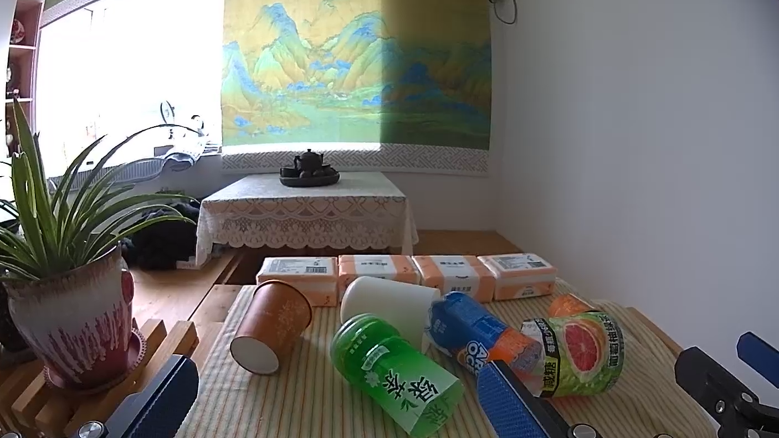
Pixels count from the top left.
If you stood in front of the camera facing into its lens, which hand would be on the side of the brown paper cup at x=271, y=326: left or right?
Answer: right
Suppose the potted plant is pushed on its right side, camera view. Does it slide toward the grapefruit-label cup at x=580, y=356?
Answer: no
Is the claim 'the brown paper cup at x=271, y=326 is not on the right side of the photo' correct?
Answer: yes
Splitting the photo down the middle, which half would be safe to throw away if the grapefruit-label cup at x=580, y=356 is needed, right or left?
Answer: left
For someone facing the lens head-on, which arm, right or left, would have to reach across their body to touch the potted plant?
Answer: left
